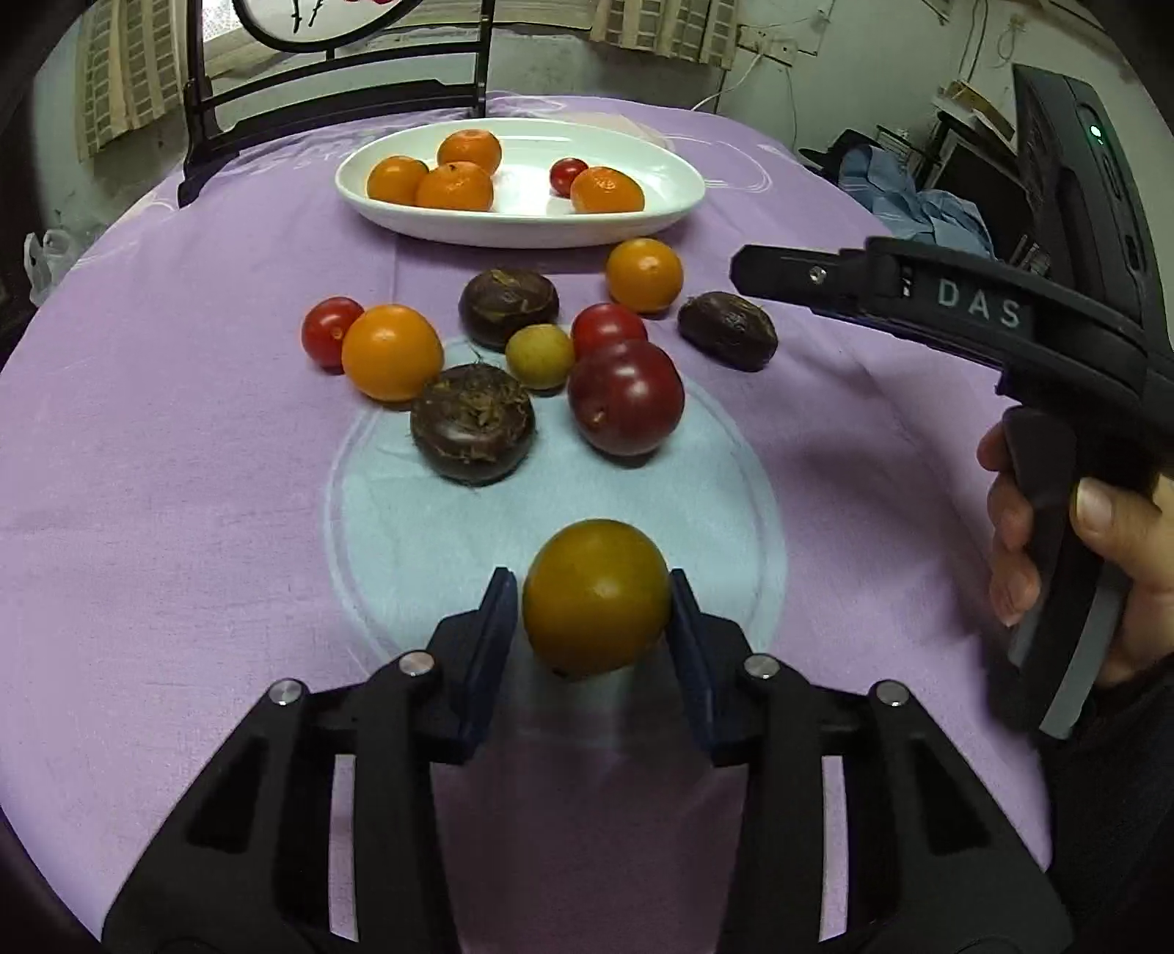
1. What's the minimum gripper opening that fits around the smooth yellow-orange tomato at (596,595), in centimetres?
3.5 centimetres
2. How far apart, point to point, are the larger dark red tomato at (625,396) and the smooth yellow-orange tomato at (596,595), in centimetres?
6.5 centimetres
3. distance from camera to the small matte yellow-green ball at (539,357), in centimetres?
16.0 centimetres
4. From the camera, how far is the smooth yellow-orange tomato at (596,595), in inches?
3.8 inches
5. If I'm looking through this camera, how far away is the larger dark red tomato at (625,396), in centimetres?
13.8 centimetres
